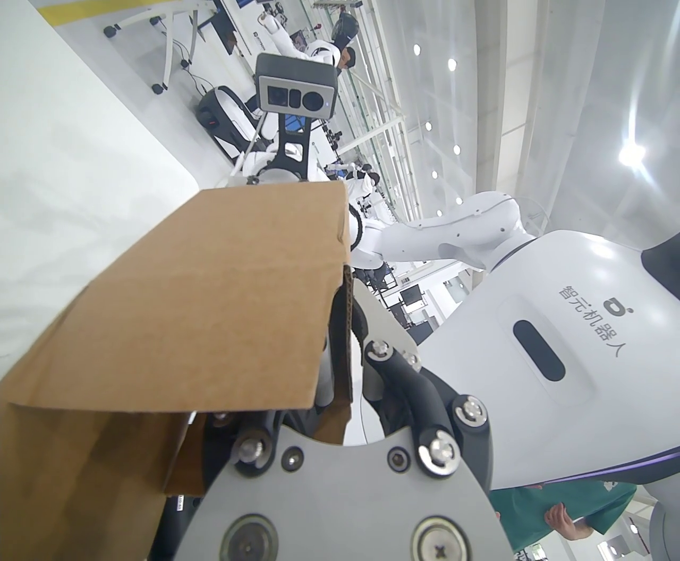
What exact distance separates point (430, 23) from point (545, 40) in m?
1.820

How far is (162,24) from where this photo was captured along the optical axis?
7.265ft

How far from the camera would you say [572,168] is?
11.933ft

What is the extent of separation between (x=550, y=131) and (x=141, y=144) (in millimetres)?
5303

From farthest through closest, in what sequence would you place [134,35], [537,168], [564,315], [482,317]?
1. [537,168]
2. [134,35]
3. [482,317]
4. [564,315]

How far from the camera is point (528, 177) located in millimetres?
4638

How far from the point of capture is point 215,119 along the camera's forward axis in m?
2.154

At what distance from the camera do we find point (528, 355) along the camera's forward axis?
0.268 metres

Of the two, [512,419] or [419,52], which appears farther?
[419,52]

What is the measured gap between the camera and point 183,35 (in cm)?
244.6

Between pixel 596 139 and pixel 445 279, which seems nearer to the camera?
pixel 596 139

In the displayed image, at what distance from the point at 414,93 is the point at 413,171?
1522 mm

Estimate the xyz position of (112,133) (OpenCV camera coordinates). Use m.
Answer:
(-0.356, -0.226, 0.361)

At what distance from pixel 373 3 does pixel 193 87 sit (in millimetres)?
3807

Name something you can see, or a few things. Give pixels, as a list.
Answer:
- carton [212, 318]

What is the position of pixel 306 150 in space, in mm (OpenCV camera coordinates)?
(-42, -140, 270)

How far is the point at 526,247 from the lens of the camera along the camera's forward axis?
1.043 feet

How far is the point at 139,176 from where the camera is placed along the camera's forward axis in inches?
15.00
